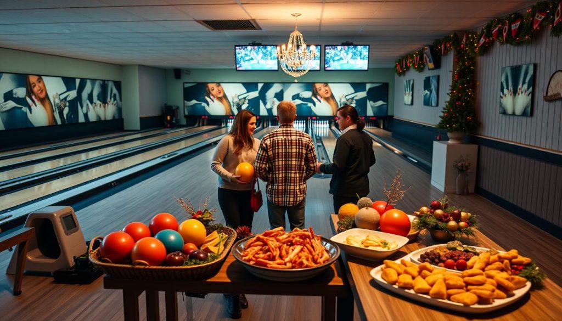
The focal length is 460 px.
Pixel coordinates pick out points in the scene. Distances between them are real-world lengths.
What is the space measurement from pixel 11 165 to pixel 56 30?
2633 millimetres

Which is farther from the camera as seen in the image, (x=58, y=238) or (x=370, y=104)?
(x=370, y=104)

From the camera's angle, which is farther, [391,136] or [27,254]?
[391,136]

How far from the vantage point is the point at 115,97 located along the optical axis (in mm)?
15570

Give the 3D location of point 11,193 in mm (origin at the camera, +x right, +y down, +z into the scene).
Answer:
(-3698, 452, 6340)

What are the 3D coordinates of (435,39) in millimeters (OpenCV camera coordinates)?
(2851, -2238, 8516)

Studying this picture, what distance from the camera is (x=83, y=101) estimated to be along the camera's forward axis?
1357 cm

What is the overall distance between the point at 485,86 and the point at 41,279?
598 centimetres

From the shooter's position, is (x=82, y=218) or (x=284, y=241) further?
(x=82, y=218)

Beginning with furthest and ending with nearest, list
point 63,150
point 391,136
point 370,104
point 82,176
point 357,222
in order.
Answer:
point 370,104 → point 391,136 → point 63,150 → point 82,176 → point 357,222

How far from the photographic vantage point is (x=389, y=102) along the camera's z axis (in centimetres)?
1784

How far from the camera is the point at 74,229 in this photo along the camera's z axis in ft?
11.7

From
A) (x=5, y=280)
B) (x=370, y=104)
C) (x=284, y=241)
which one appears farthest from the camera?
(x=370, y=104)

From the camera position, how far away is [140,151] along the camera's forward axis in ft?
35.8

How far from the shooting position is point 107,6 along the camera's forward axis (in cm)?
548

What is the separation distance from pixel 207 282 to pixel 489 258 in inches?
38.8

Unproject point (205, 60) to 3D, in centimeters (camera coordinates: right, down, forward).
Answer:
(-224, -298, 1367)

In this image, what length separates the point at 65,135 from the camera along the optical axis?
12.7 meters

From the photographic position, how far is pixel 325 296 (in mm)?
1646

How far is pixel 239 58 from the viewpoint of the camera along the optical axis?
8.34 m

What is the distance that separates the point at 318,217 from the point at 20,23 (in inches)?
204

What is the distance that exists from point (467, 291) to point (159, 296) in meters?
2.21

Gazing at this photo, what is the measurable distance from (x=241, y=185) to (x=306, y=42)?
6.27 m
